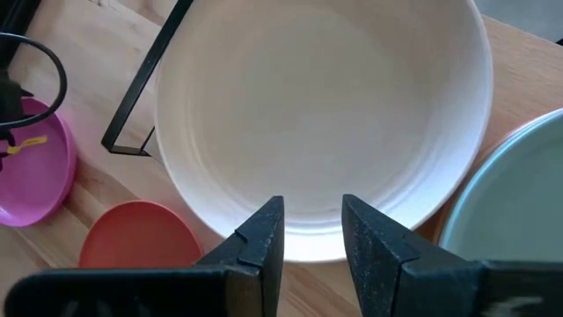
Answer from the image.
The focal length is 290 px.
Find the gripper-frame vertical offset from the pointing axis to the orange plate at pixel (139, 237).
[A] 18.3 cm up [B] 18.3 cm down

B

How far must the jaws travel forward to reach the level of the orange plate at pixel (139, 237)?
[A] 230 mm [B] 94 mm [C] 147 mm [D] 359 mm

A

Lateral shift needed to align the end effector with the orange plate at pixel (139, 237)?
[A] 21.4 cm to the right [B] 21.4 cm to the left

B

